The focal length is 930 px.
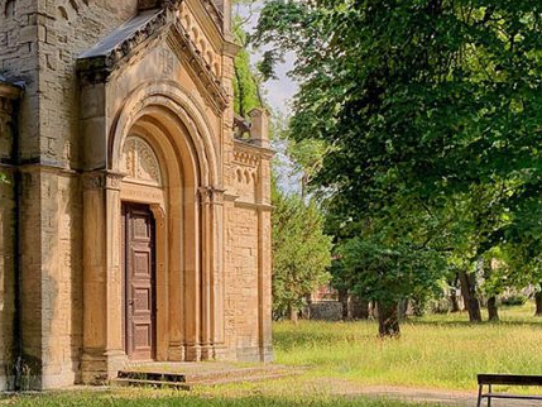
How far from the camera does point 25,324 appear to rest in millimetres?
15352

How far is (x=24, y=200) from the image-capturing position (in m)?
15.3

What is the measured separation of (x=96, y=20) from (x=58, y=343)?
5.88m

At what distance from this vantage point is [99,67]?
15.9m

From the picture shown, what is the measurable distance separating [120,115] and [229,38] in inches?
198

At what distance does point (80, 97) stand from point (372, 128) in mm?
8590

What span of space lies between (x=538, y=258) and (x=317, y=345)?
12816 millimetres

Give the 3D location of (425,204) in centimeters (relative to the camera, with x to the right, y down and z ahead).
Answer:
(136, 0, 850)

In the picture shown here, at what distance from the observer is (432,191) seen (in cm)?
781

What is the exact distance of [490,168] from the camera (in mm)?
6835

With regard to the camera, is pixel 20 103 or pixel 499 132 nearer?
pixel 499 132

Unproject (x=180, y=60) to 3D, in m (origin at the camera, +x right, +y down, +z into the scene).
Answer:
(-1.80, -2.83, 18.22)

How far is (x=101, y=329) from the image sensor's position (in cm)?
1601

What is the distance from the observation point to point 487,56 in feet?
30.0

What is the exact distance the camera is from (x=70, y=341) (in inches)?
627

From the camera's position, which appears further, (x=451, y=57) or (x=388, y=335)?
(x=388, y=335)

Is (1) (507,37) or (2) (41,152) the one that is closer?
(1) (507,37)

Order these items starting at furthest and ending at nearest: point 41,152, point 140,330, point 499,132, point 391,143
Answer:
1. point 140,330
2. point 41,152
3. point 391,143
4. point 499,132

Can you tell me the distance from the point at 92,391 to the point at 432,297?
20474 millimetres

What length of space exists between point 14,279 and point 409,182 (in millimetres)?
9142

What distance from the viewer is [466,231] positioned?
30.1 feet

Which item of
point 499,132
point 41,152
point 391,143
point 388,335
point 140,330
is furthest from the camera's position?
point 388,335

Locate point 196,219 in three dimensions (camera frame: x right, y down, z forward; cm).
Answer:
(-150, 31, 1863)
